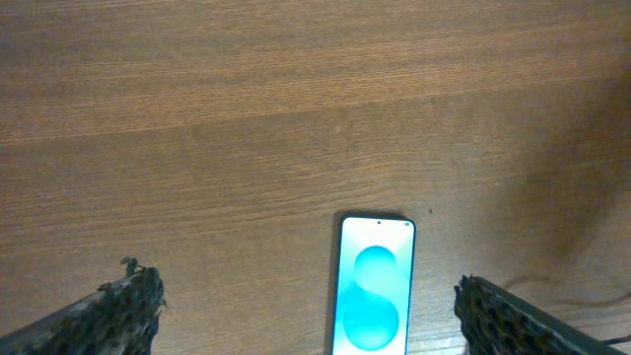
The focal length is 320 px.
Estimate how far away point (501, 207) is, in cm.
34.4
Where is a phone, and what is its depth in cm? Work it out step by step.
Pixel: (376, 261)
Edge pixels: (335, 283), (410, 289)
Size in the image = √((410 - 335)² + (289 - 283)²) = 75 px
Physical size ≈ 7.7 cm
Depth = focal length × physical size / size in the image = 320 × 7.7 / 75 = 32.9 cm
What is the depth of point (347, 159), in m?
0.326
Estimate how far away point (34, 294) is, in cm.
28.8
